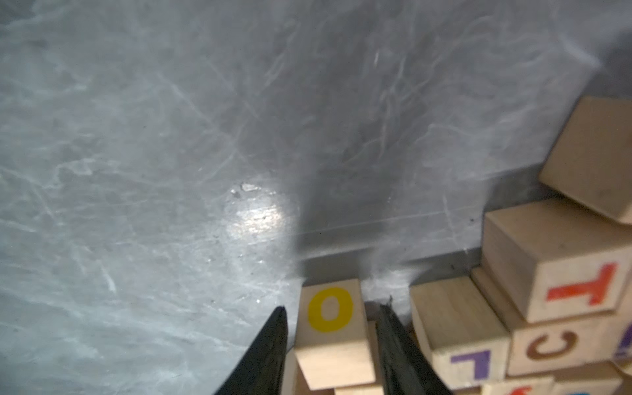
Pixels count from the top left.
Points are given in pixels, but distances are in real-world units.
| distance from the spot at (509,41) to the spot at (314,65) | 0.062 m |
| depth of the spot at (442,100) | 0.077 m |
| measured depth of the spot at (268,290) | 0.112 m |
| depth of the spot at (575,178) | 0.075 m |
